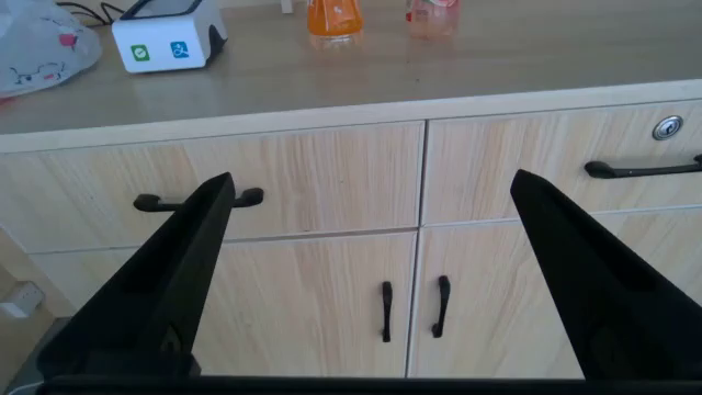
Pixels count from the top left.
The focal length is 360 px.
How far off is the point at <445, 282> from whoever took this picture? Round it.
Around 17in.
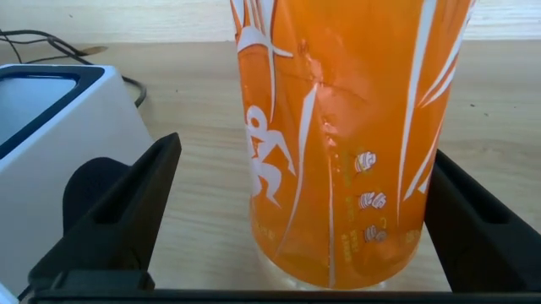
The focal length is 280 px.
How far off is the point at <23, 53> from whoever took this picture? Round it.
Around 18in.
